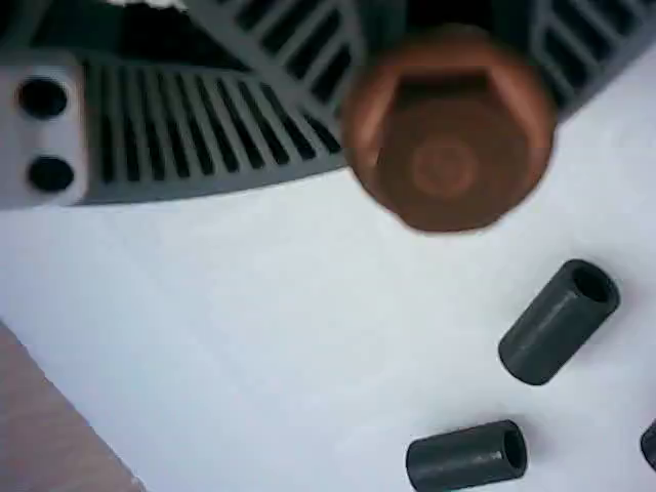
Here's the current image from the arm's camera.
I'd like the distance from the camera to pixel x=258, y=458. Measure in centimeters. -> about 19.9 centimeters
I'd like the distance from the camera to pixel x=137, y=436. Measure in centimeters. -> about 19.2 centimeters
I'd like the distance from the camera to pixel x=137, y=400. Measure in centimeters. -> about 19.8 centimeters
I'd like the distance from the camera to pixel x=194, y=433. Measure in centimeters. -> about 19.8 centimeters
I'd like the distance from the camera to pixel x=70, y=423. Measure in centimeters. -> about 19.1 centimeters
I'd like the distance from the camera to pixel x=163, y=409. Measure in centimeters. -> about 19.9 centimeters
